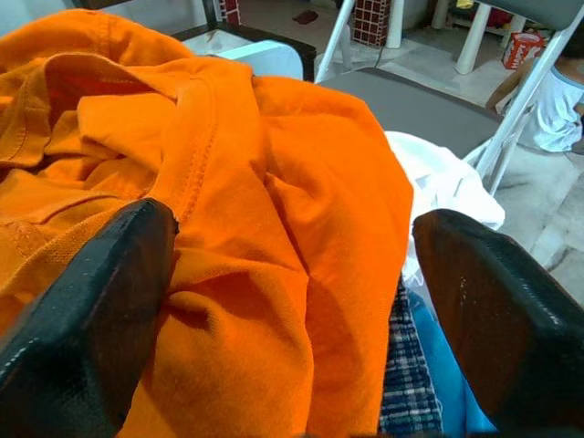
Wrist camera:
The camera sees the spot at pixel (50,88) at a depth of 16 cm.
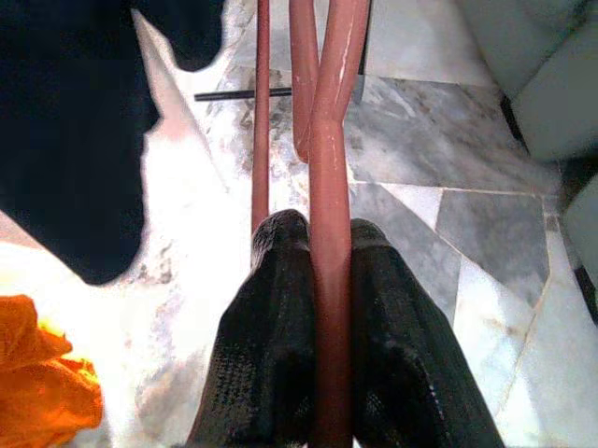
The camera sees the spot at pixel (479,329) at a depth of 73 cm.
